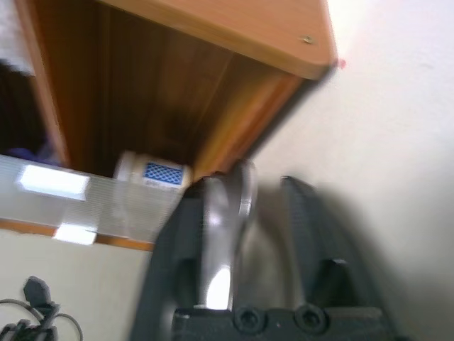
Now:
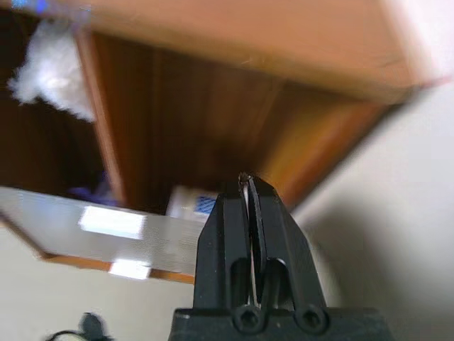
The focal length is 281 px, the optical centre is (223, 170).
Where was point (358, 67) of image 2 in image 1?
[284, 43]
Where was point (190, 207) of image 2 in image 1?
[138, 172]
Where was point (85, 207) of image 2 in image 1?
[25, 166]
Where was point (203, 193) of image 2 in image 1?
[151, 159]
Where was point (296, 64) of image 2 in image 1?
[229, 33]
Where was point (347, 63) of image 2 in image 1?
[274, 38]
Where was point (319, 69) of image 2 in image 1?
[249, 40]
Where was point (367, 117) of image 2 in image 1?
[292, 89]
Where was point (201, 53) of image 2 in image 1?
[141, 14]
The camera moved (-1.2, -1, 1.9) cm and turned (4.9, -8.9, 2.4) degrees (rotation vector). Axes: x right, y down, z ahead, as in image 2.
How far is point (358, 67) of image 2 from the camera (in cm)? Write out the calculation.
Match in image 1: (284, 43)
Lens distortion: small
Without the rotation = (284, 43) rotated by (-4.9, 8.9, -2.4) degrees = (324, 63)
Disparity in x = 324 - 358 = -34 px
Pixels from centre = 324 - 223 = 101 px
Depth = (focal length * move right - pixels from centre * move ahead) / disparity = (281 * (-1.2) - 101 * 1.9) / (-34) = (-337.2 - 191.9) / (-34) = -529.1 / (-34) = 15.6 cm
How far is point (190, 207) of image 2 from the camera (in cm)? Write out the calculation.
Match in image 1: (138, 172)
Lens distortion: small
Without the rotation = (138, 172) rotated by (-4.9, 8.9, -2.4) degrees = (184, 198)
Disparity in y = 198 - 207 = -9 px, too small to triangulate
Depth by eye ≈ 36.9 cm
